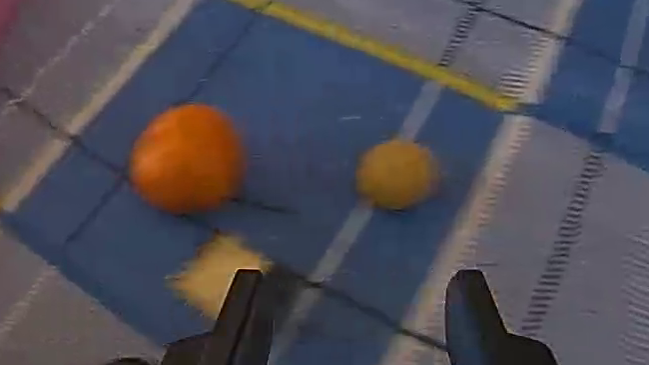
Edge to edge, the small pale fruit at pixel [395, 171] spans 30 millimeters.
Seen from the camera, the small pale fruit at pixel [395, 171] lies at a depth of 225 millimeters.
